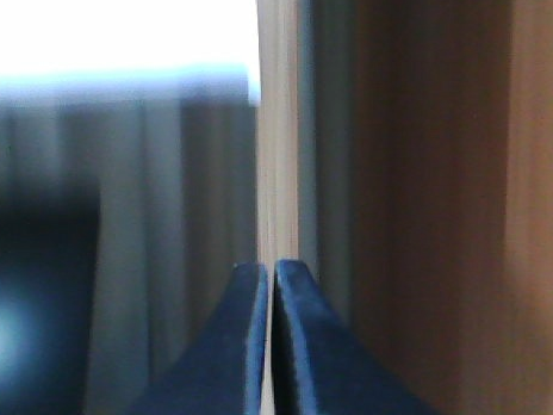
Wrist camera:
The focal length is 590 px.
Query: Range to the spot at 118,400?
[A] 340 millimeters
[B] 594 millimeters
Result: [B] 594 millimeters
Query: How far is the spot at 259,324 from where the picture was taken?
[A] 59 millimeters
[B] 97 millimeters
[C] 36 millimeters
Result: [B] 97 millimeters
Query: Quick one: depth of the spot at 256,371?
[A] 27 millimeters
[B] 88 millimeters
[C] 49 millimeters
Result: [B] 88 millimeters
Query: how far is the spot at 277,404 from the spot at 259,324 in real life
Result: 20 millimeters.
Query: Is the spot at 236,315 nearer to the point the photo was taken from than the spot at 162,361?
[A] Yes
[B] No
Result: [A] Yes
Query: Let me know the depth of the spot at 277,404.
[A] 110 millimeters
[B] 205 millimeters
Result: [A] 110 millimeters
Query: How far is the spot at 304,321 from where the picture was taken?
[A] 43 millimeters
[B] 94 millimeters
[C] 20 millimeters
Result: [B] 94 millimeters
